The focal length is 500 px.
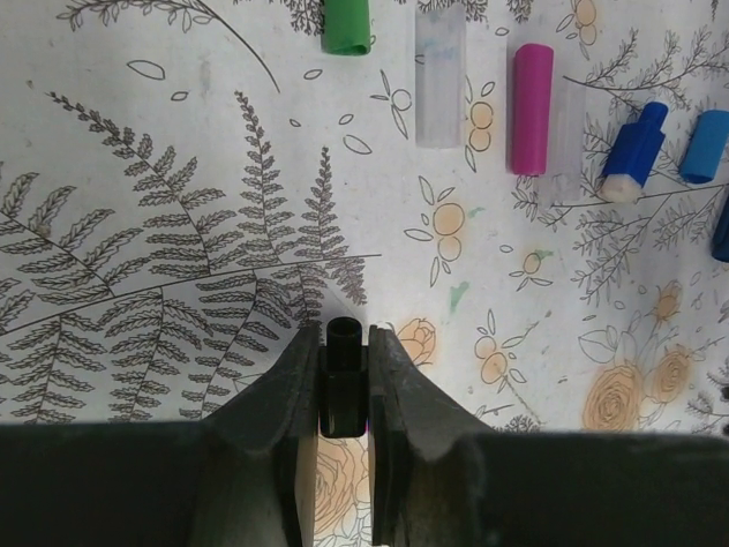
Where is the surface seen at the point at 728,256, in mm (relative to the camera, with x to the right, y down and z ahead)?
(172, -8, 234)

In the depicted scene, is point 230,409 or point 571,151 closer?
point 230,409

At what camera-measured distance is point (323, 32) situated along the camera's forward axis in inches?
5.47

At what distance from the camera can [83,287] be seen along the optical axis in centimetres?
12.1

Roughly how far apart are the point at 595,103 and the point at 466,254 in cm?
8.1

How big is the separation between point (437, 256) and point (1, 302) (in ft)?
0.404

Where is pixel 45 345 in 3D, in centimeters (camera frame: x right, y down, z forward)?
(-7.8, 1.8, 11.9)

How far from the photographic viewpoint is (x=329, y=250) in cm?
15.0

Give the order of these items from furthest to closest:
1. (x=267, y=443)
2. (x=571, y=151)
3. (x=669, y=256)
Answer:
(x=669, y=256)
(x=571, y=151)
(x=267, y=443)

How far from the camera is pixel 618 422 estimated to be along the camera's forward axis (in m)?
0.228

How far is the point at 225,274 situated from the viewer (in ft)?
0.449

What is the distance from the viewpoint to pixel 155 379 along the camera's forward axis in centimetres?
13.2

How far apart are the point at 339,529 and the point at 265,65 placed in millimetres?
148

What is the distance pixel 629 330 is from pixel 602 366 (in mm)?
21

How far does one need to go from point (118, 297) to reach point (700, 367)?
269mm

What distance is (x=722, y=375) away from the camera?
26.2 centimetres

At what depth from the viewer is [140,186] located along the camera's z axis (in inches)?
4.88

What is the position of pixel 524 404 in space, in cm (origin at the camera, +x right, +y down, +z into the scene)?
(6.4, 5.2, 19.8)

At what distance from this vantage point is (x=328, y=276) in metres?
0.151

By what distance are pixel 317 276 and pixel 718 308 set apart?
218 mm

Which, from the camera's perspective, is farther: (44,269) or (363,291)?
(363,291)

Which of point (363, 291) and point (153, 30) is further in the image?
point (363, 291)

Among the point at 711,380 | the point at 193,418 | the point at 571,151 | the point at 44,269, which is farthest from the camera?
the point at 711,380
